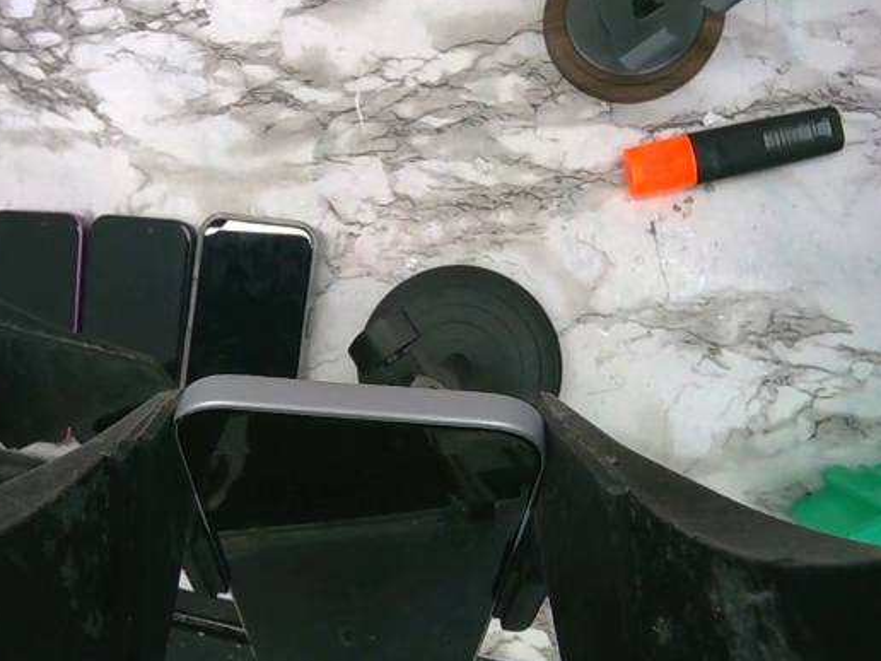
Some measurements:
Quick question, how long is the orange-capped marker near (665, 166)? Round it.
Answer:
11 centimeters
How far does the camera sit from the orange-capped marker near (665, 166)? Round it.
Answer:
34 centimeters
Tell me the distance between the orange-capped marker near (665, 166) and the brown disc near (612, 87). Round it.
Answer:
5 centimeters
